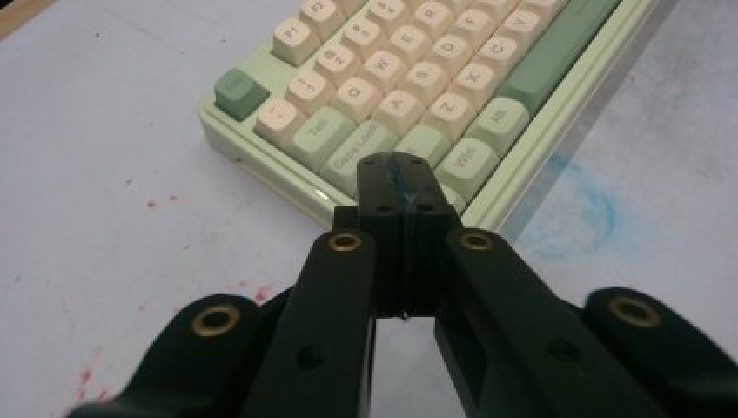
Depth reading at the keyboard near (418, 86), in cm? Format: JSON
Answer: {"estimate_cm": 15.8}
Looking at this photo, what's the depth of pixel (251, 86), in cm? Format: JSON
Answer: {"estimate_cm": 16.5}
the depth at pixel (281, 86), in cm? Format: JSON
Answer: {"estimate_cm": 17.4}
What's the camera's distance to pixel (575, 143), in cm? Format: JSON
Answer: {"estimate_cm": 16.8}
